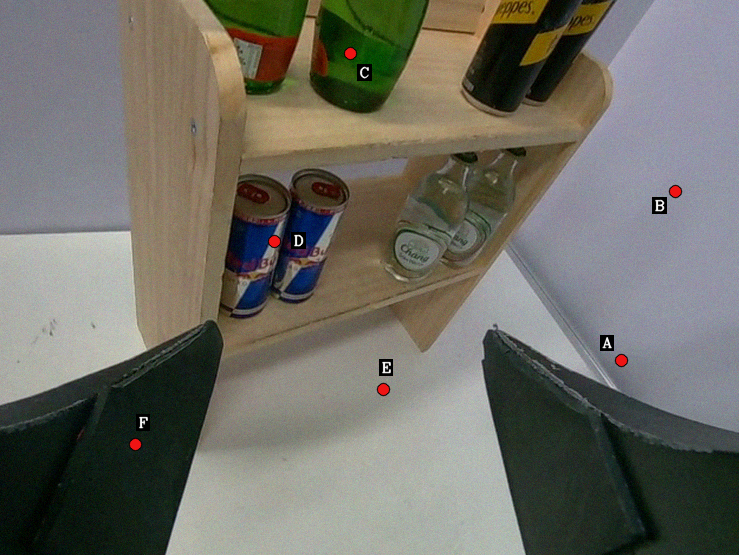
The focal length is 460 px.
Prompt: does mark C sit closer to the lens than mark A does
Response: yes

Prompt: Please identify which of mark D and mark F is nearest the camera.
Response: mark F

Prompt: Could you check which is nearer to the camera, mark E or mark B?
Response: mark E

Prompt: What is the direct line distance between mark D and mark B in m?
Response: 0.750

